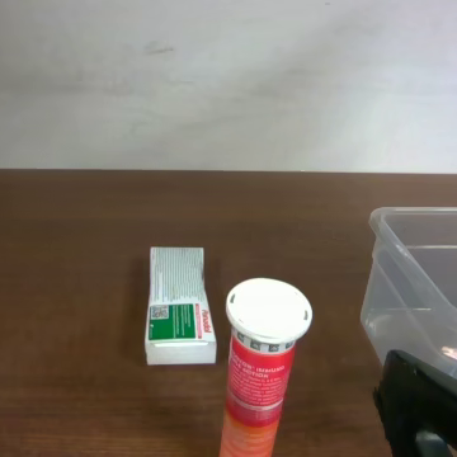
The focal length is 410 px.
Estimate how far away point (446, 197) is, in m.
0.55
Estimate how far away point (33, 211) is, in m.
0.51
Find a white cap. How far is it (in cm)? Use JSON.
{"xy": [268, 305], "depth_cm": 16.4}
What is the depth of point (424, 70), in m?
0.55
